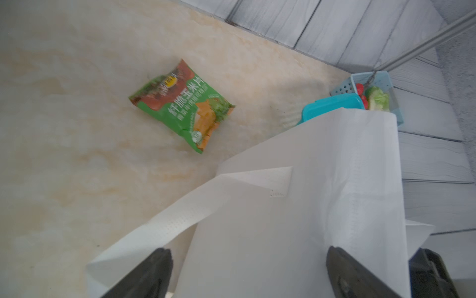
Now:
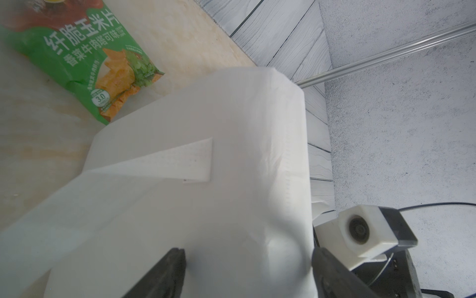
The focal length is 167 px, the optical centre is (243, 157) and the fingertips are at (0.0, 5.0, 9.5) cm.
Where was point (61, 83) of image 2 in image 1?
[177, 132]
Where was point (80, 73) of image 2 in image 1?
[185, 123]
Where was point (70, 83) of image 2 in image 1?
[181, 131]
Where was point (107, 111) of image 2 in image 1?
[201, 144]
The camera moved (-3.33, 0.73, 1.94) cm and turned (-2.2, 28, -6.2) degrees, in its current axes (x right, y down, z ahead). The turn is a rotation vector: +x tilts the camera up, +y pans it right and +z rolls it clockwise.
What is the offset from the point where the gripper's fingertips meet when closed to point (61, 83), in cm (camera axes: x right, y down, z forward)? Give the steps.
In image 1: (177, 132)
Lens distortion: small, but non-square pixels can throw off triangulation
Estimated depth ~ 18.9 cm
Right of the camera ~ -20.7 cm
Down from the camera ~ -7.9 cm
Offset = (right, down, depth) - fingertips = (-20.7, -7.9, 18.9) - (0.0, 5.0, 9.5) = (-20.7, -12.9, 9.4) cm
Between the fingers? no
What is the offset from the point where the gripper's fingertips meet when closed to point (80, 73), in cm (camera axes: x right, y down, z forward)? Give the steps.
In image 1: (185, 123)
Lens distortion: small, but non-square pixels can throw off triangulation
Estimated depth ~ 19.2 cm
Right of the camera ~ -18.8 cm
Down from the camera ~ -9.2 cm
Offset = (right, down, depth) - fingertips = (-18.8, -9.2, 19.2) - (0.0, 5.0, 9.5) = (-18.8, -14.2, 9.7) cm
Between the fingers? no
